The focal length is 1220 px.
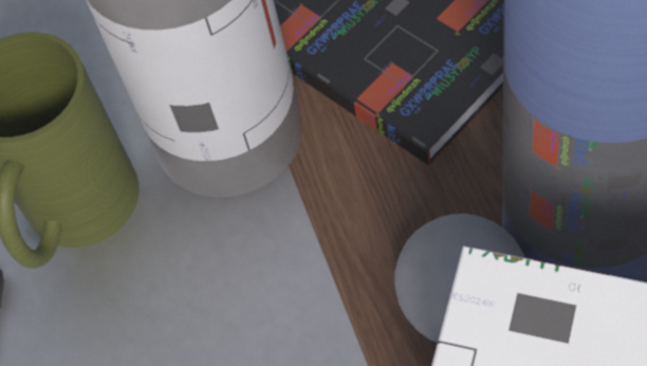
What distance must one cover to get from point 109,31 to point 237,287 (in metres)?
0.164

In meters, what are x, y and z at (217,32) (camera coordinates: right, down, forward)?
(-0.050, -0.071, 0.572)

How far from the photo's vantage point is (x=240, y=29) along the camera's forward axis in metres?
0.582

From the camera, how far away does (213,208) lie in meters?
0.690

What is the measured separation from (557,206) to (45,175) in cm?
25.7

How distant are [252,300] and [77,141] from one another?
0.128 m

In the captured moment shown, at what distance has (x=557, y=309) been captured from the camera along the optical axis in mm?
404

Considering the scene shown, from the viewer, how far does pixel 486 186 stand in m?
0.675

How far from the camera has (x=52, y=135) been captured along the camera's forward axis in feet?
1.966

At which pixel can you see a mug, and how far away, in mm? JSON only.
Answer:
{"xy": [53, 161], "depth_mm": 614}

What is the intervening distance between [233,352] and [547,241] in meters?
0.175

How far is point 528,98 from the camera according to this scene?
1.661 ft

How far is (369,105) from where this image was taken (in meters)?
0.694

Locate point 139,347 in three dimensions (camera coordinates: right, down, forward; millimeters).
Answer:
(-99, 88, 652)

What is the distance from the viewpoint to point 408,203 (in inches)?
26.61
